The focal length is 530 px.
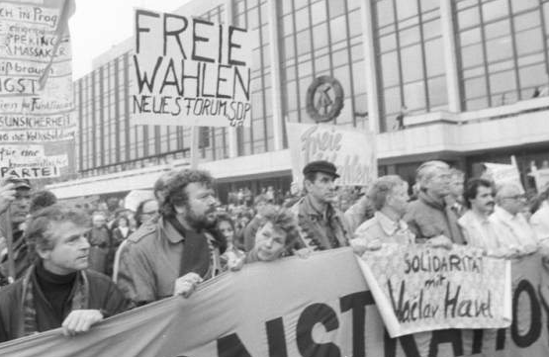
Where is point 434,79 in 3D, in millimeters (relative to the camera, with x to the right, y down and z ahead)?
(7299, -4514, 24306)

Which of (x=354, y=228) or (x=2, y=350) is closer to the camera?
(x=2, y=350)

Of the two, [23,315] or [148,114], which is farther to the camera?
[148,114]

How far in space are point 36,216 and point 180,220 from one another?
765mm

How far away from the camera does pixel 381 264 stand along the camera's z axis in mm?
3425

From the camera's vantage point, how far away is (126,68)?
45.4 meters

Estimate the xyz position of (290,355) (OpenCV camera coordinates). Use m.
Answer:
(0.09, 0.98, 2.99)

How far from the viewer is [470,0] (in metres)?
23.1

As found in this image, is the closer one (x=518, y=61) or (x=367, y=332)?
(x=367, y=332)

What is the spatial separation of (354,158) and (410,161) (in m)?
15.2

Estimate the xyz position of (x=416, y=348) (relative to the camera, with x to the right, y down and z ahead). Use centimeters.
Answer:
(92, 110, 350)

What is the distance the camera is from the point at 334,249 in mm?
3373

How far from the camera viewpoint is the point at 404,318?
342 centimetres

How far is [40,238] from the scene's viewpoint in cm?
229

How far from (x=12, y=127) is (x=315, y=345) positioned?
229 centimetres

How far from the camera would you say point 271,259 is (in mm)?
3023

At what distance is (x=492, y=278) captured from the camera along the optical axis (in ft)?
12.4

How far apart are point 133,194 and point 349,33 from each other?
19529 millimetres

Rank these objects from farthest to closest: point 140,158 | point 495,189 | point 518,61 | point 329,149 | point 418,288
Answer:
point 140,158, point 518,61, point 329,149, point 495,189, point 418,288

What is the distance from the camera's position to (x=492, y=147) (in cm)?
2027

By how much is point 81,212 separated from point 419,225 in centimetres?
251

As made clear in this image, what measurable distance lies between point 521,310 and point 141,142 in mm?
41473

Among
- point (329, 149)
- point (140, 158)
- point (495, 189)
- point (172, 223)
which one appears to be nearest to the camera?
point (172, 223)
